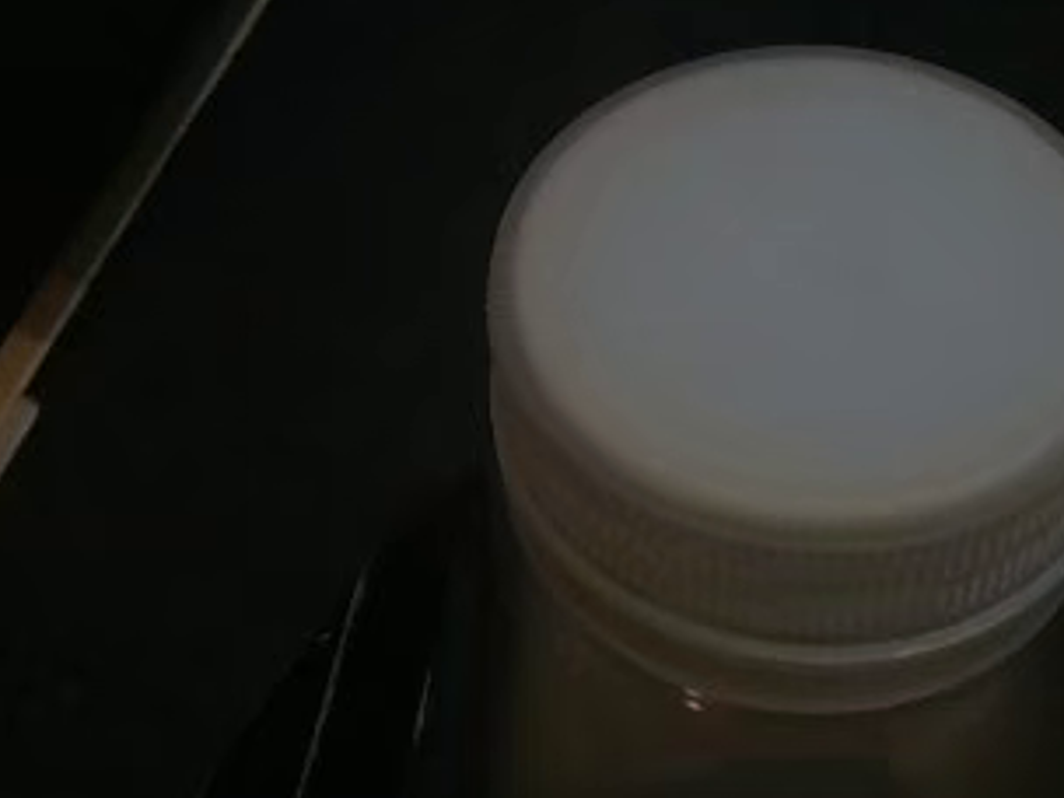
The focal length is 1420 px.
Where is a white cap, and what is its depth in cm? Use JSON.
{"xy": [817, 313], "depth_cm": 7.2}
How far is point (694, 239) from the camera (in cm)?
7.6
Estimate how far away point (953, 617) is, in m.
0.070
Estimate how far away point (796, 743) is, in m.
0.077
